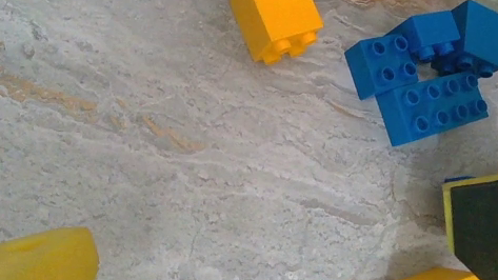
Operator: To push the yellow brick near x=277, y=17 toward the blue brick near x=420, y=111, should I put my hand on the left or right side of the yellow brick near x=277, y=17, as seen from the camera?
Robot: Left
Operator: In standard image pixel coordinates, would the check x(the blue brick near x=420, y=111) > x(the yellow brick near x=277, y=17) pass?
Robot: Yes
